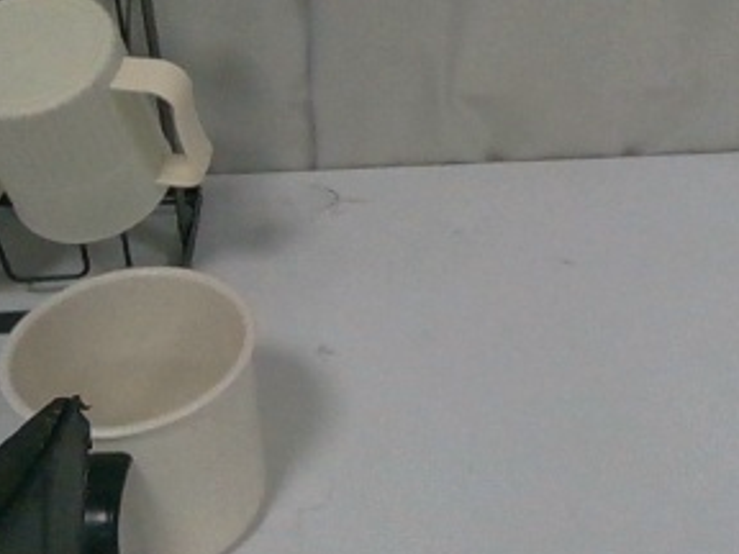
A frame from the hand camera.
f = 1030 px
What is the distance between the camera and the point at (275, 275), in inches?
21.9 in.
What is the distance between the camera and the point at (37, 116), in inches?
16.2 in.
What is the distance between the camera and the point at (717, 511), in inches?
16.6 in.
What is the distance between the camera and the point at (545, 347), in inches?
19.9 in.
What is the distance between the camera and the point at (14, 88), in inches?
16.3 in.
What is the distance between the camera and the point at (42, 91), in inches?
16.3 in.
